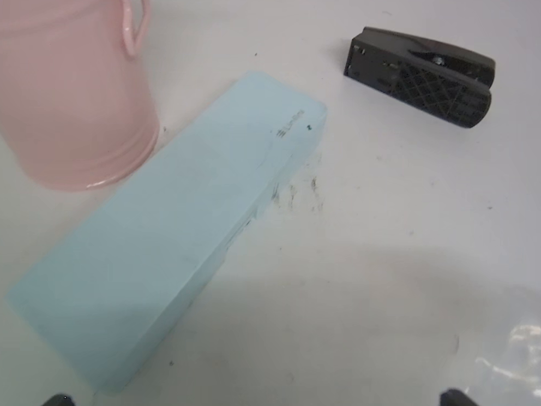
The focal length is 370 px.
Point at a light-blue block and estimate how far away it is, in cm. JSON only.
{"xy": [109, 290], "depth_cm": 17.2}
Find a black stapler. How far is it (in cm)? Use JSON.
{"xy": [433, 76], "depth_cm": 25.6}
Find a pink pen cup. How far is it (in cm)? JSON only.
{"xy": [41, 39], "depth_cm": 15.0}
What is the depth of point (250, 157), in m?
0.216
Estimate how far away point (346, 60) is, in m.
0.286
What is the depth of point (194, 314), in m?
0.187
